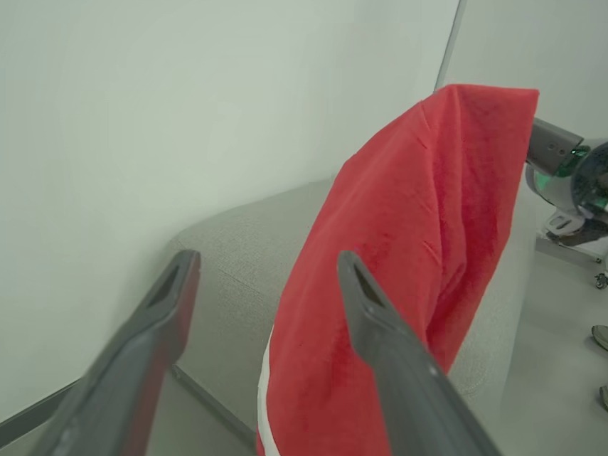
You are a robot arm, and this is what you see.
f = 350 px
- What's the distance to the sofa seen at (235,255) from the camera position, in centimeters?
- approximately 53.2 cm
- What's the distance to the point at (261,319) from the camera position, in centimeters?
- approximately 46.2 cm
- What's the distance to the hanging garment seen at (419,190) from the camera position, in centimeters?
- approximately 22.0 cm
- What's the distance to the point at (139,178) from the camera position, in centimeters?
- approximately 54.0 cm
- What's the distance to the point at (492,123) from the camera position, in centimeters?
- approximately 22.9 cm
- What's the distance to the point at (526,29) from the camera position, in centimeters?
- approximately 137.7 cm
